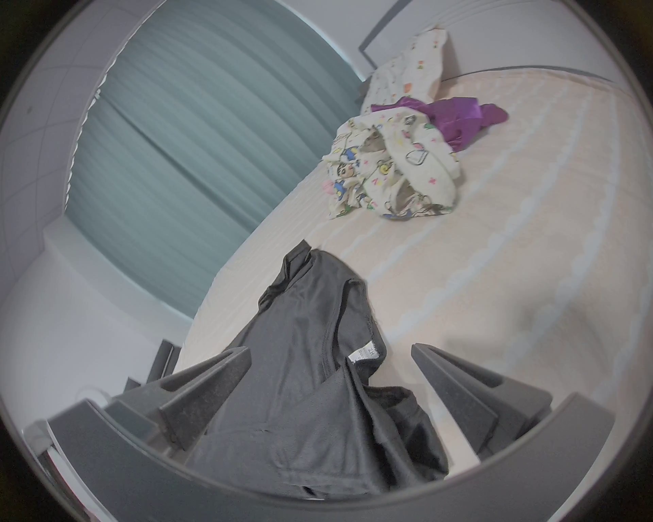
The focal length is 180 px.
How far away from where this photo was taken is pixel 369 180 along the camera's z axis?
25.5 centimetres

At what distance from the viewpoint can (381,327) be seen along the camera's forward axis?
0.545 ft

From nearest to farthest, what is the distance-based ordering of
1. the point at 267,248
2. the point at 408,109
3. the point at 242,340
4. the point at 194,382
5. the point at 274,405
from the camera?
1. the point at 194,382
2. the point at 274,405
3. the point at 408,109
4. the point at 242,340
5. the point at 267,248

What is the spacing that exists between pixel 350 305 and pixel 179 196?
186.3 cm

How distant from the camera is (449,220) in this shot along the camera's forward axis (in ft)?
0.581

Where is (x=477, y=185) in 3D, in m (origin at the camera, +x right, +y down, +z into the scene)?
(0.192, -0.096, 0.171)

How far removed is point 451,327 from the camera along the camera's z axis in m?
0.120

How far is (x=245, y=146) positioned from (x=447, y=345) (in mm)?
1655

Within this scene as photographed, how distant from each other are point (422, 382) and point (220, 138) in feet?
5.728

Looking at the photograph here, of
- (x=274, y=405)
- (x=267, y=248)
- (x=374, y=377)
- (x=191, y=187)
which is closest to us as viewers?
(x=374, y=377)

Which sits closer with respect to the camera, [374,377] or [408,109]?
[374,377]

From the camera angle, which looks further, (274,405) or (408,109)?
(408,109)

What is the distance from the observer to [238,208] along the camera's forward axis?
1471 mm

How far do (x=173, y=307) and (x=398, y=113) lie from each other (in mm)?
2894

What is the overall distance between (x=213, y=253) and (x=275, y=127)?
134.3 cm

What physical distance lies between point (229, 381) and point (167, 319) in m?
2.744

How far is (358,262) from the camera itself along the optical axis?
24.6cm

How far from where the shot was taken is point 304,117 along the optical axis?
3.839ft

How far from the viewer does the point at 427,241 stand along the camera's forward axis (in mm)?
185

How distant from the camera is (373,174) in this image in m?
0.248

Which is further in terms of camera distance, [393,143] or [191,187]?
[191,187]

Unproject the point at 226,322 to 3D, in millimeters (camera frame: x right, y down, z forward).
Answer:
(-319, 197, 501)

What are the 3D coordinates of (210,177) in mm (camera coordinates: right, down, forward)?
(-998, -718, 1264)
